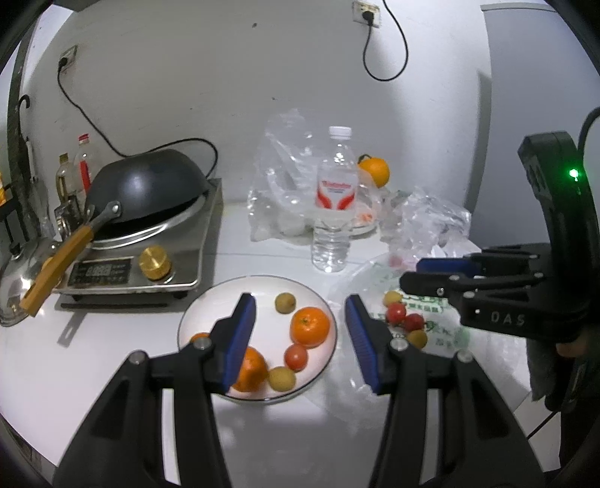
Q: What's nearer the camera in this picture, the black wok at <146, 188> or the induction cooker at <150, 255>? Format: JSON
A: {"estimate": "induction cooker"}
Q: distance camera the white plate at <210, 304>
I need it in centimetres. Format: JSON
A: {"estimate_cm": 27.2}
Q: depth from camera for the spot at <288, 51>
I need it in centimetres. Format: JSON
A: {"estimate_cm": 46.7}
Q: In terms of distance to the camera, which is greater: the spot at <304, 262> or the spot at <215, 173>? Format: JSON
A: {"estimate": "spot at <215, 173>"}
